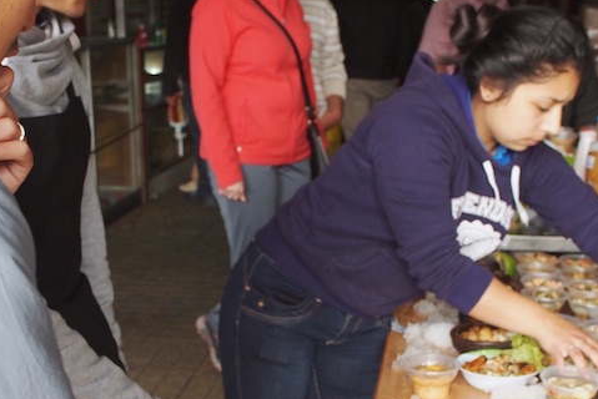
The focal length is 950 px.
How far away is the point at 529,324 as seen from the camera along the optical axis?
232 cm

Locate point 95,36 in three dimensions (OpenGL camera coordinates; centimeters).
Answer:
(-168, 134, -789)

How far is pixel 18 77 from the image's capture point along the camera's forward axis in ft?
6.38

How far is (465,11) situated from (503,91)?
30cm

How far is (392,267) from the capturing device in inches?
99.8

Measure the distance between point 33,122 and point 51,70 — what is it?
12 cm

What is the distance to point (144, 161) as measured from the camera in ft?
29.2

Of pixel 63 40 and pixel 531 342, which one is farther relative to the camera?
pixel 531 342

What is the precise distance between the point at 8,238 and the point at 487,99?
5.75ft

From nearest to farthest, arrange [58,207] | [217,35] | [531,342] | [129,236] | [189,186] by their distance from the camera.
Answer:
[58,207]
[531,342]
[217,35]
[129,236]
[189,186]

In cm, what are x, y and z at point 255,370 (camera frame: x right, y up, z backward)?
(-12, -49, -265)

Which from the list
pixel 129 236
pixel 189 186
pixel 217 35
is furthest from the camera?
pixel 189 186

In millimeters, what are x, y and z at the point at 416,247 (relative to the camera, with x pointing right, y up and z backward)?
(289, -120, -2354)

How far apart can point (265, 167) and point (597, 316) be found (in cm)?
207

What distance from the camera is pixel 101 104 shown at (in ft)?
26.4

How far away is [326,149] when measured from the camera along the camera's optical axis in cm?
487

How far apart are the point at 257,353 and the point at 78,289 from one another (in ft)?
2.15

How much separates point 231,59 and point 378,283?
2.12 meters

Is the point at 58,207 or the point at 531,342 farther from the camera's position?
the point at 531,342

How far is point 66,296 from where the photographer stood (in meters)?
2.12

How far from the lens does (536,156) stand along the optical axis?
2.75m

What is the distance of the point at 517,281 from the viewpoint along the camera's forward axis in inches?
126

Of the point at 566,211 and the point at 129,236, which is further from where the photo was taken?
the point at 129,236
